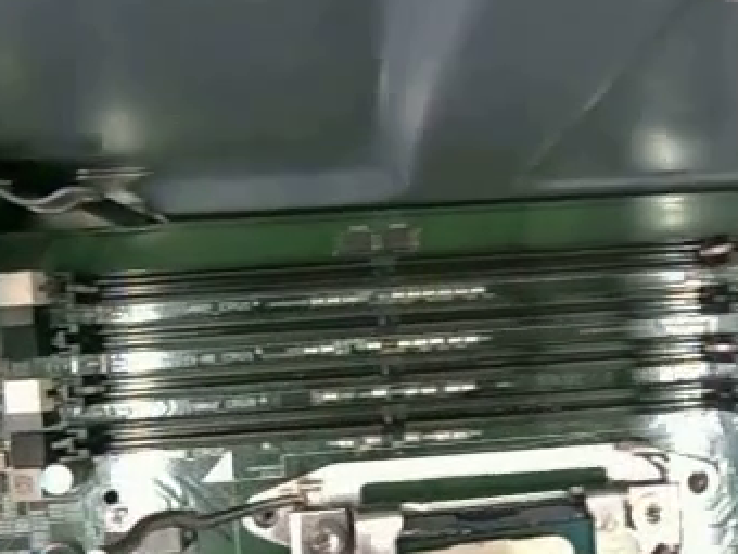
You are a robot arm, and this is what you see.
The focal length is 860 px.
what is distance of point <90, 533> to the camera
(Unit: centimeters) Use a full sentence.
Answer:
From where the picture was taken, point <90, 533> is about 18.1 cm away.
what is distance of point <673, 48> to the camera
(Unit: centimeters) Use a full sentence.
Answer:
From where the picture was taken, point <673, 48> is about 10.1 cm away.
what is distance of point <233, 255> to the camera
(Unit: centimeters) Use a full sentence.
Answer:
From where the picture was taken, point <233, 255> is about 18.5 cm away.
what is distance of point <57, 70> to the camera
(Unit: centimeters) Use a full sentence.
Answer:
From where the picture was taken, point <57, 70> is about 11.0 cm away.
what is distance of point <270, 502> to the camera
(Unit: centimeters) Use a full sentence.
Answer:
From where the picture was taken, point <270, 502> is about 17.9 cm away.
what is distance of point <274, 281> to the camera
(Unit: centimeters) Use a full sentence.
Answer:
From where the picture was taken, point <274, 281> is about 18.4 cm away.
